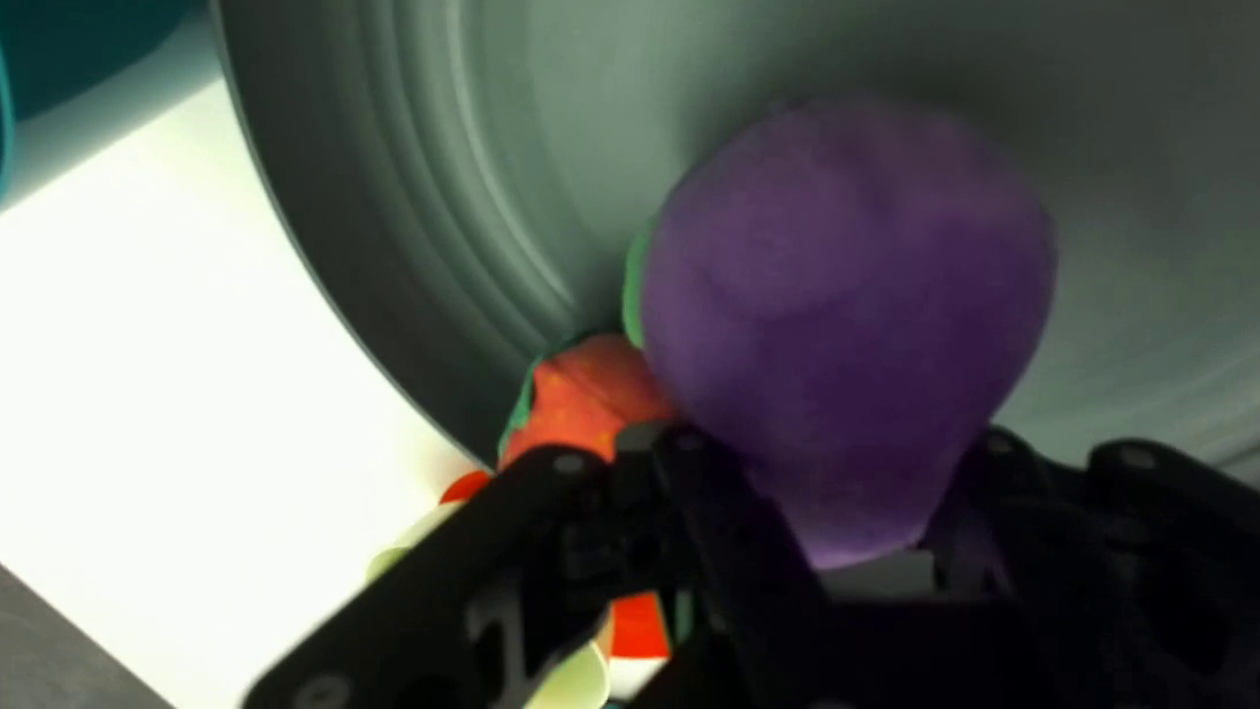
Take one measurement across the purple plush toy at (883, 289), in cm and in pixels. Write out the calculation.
Actual size ≈ 5.8 cm
Opposite edges: (711, 433), (1018, 177)
Size in the image = √((1018 - 711)² + (433 - 177)²) = 400 px
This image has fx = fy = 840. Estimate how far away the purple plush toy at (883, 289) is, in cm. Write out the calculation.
Depth = focal length · actual size / size in the image = 840 · 5.8 / 400 = 12.2 cm
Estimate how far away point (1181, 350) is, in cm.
17.5
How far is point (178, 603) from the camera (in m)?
0.404
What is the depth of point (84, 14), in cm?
13.3
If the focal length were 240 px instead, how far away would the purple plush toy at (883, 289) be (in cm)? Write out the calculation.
Depth = focal length · actual size / size in the image = 240 · 5.8 / 400 = 3.5 cm
